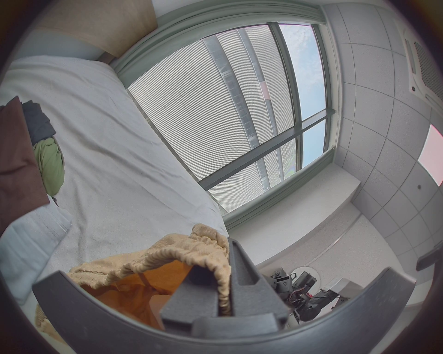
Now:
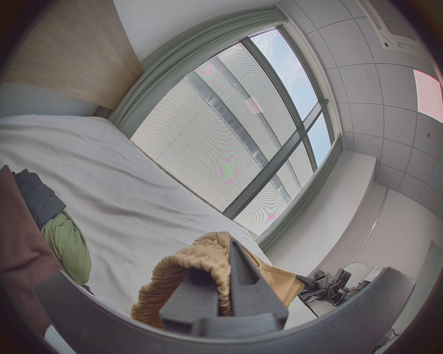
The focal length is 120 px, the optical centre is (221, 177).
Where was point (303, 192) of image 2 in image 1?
[281, 185]
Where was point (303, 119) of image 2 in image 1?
[303, 119]
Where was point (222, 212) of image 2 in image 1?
[198, 181]
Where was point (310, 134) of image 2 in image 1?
[305, 135]
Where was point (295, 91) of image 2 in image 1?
[306, 90]
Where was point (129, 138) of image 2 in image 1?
[125, 87]
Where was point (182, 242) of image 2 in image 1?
[147, 191]
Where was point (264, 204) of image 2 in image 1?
[240, 185]
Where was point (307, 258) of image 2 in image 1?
[266, 246]
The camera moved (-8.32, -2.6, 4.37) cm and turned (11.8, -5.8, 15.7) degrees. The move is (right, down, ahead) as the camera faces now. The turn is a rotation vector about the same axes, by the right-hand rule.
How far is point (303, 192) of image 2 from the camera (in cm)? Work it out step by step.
In image 1: (281, 185)
Lens distortion: too large to triangulate
Depth by eye ≈ 166.0 cm
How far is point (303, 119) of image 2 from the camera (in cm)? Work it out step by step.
In image 1: (303, 119)
Lens distortion: too large to triangulate
Depth by eye ≈ 153.4 cm
